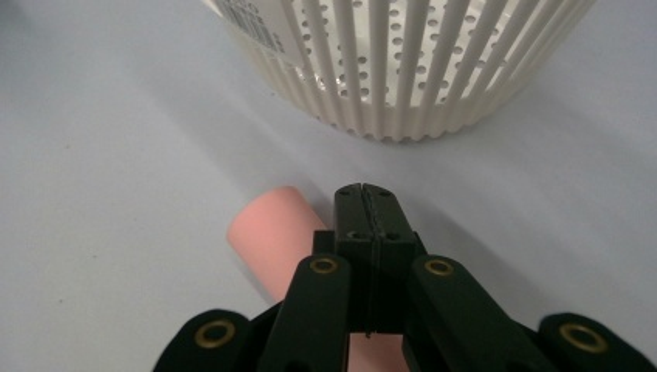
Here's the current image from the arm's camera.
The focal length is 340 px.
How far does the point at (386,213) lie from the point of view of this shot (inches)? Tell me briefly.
Maybe 3.3 inches.
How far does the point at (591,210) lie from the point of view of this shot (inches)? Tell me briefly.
Maybe 4.7 inches.
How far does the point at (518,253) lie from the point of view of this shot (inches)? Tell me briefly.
Maybe 4.7 inches.
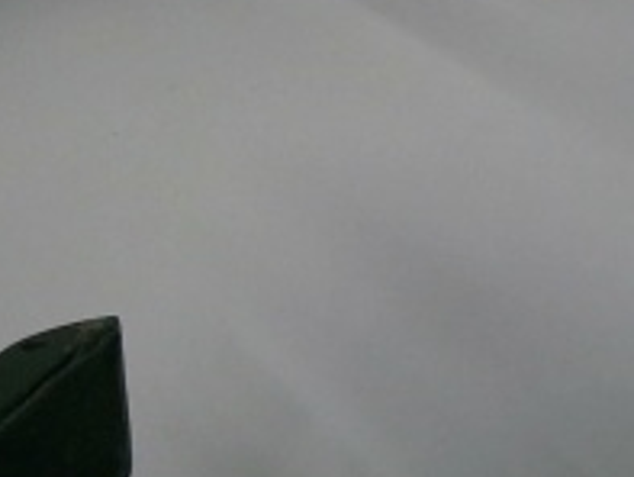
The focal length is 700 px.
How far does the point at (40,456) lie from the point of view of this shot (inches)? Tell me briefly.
Maybe 2.8 inches.
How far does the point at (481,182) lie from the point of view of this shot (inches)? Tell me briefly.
Maybe 6.6 inches.
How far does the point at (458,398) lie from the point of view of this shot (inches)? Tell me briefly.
Maybe 5.2 inches.
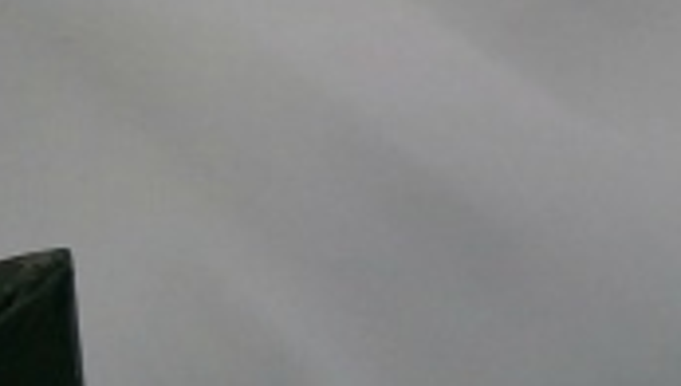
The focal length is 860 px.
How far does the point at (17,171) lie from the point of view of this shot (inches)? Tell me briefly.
Maybe 6.9 inches.
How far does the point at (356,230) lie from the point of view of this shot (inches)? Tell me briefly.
Maybe 6.1 inches.
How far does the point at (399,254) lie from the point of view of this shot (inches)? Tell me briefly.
Maybe 5.9 inches.
